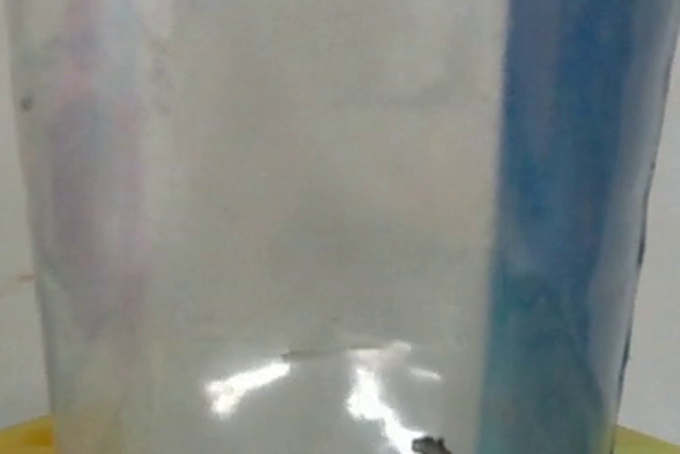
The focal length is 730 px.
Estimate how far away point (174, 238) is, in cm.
20.1
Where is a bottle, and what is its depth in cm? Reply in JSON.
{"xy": [352, 196], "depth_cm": 19.6}
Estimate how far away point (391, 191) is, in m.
0.195
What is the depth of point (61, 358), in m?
0.209
